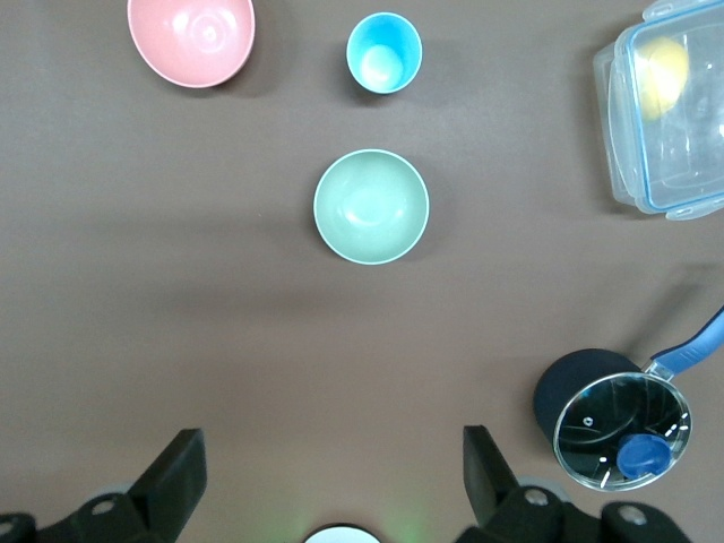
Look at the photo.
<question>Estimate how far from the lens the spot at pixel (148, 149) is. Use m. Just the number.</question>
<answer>0.549</answer>
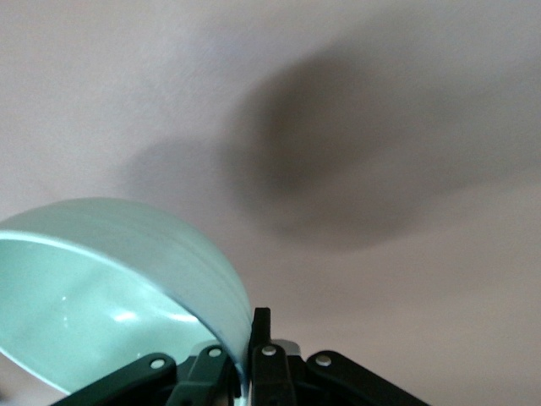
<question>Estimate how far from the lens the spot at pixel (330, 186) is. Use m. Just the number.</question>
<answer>0.224</answer>
